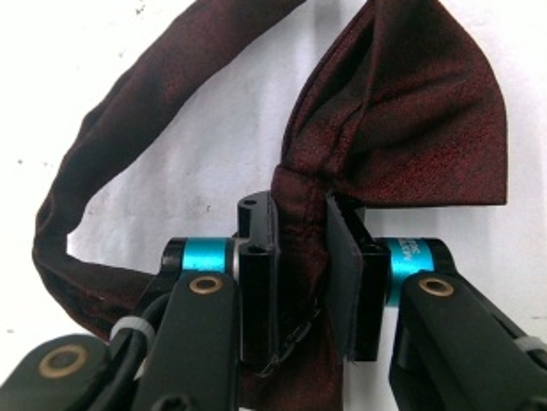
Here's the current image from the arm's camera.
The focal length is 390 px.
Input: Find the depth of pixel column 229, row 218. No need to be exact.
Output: approx. 12 centimetres
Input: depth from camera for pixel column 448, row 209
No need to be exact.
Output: approx. 10 centimetres
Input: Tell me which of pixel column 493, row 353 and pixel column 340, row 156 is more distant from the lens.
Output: pixel column 340, row 156
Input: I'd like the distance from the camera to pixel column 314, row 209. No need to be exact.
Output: approx. 9 centimetres
